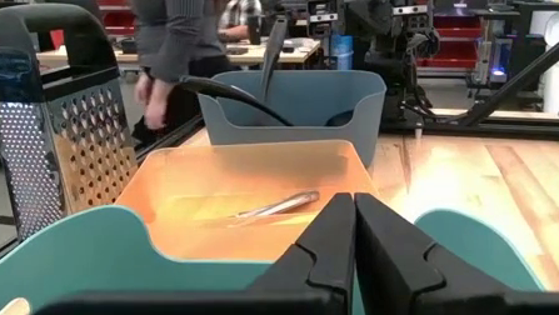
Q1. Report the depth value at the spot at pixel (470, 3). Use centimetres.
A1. Roughly 344.6 cm.

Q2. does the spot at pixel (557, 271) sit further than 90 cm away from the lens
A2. No.

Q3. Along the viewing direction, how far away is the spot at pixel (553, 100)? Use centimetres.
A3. Maybe 331.2 cm.

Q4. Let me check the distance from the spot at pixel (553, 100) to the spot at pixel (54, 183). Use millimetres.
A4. The distance is about 3959 mm.

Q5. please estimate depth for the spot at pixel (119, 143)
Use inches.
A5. About 17.2 in.

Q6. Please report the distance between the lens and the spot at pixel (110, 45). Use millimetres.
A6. The depth is 423 mm.

